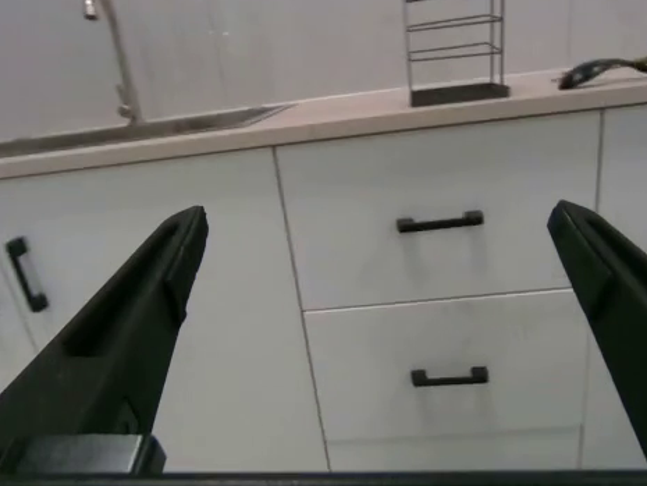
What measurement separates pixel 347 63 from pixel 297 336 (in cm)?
70.8

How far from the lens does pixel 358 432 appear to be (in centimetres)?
65.5

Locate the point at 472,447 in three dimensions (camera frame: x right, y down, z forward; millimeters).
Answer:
(217, 297, 650)

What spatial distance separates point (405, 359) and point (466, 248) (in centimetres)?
17.3

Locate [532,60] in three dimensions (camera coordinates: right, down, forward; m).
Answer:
(0.486, -0.424, 1.037)

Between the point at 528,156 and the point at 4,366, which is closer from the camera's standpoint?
the point at 528,156

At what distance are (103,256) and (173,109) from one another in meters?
0.630

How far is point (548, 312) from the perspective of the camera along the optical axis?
1.880 feet

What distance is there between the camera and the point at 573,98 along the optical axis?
0.480 m

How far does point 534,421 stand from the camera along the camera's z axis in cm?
62.7

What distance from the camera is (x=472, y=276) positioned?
56.7 centimetres

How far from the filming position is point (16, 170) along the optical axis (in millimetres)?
573

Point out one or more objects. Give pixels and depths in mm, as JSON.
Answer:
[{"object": "drawers", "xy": [440, 269], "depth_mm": 567}]

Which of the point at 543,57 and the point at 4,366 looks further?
the point at 543,57

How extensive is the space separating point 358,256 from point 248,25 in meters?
0.728

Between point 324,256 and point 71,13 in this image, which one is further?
point 71,13

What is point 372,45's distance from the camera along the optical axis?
104.4 cm

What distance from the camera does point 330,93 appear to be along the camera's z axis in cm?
109.1
